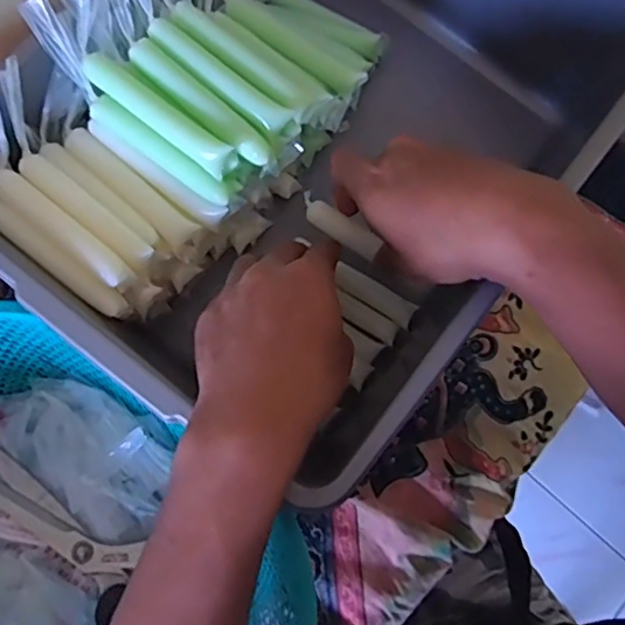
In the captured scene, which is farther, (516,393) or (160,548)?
(516,393)

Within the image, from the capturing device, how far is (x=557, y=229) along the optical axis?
321 mm

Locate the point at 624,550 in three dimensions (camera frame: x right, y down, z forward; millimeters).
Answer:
(515, 394, 1086)

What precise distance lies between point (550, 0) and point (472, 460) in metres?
0.324

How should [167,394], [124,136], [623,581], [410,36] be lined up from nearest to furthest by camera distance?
[167,394], [124,136], [410,36], [623,581]

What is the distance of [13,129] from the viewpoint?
38.5cm

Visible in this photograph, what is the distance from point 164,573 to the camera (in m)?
0.285

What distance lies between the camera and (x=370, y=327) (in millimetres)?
476

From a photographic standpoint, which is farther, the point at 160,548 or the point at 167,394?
the point at 167,394

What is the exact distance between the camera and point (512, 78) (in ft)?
1.705

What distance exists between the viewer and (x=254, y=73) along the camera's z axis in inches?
15.85

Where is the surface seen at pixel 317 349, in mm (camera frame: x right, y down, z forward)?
(2, 18, 325)

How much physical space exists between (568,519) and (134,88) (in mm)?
1010

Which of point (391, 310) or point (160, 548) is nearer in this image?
point (160, 548)

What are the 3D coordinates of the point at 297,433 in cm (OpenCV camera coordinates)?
(-0.7, 5.7, 31.0)

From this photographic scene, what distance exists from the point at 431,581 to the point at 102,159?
1.160ft

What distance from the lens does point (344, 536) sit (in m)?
0.453

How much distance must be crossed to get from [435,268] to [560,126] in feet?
0.788

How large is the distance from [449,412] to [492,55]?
0.915 feet

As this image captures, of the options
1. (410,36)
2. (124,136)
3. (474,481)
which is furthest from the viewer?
(410,36)

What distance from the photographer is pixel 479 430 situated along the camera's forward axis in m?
0.474

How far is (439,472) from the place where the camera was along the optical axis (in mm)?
454

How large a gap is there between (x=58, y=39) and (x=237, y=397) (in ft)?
0.772
